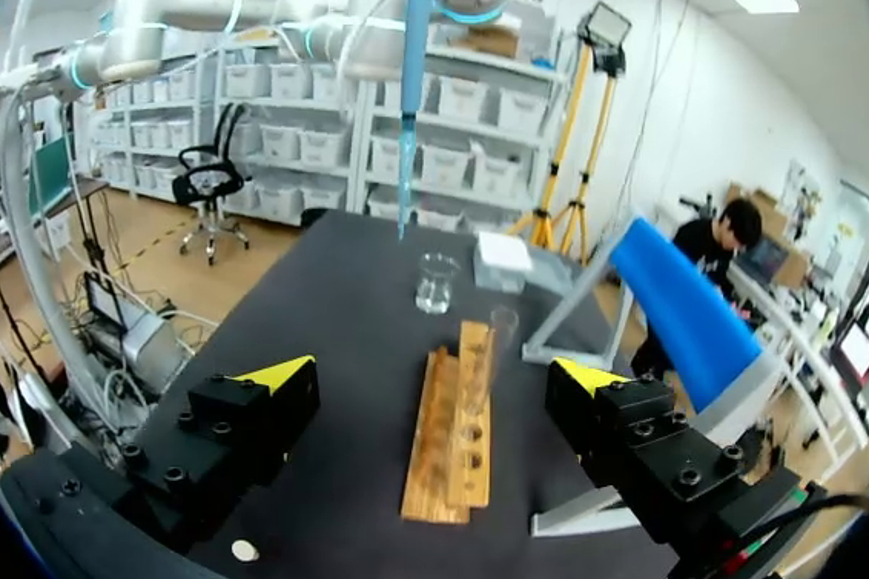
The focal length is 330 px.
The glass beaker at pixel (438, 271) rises 8.0 centimeters from the work surface.
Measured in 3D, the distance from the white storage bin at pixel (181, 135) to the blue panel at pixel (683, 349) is 296.8 centimeters.
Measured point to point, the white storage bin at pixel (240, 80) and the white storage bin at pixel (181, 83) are 69.3 centimeters apart.
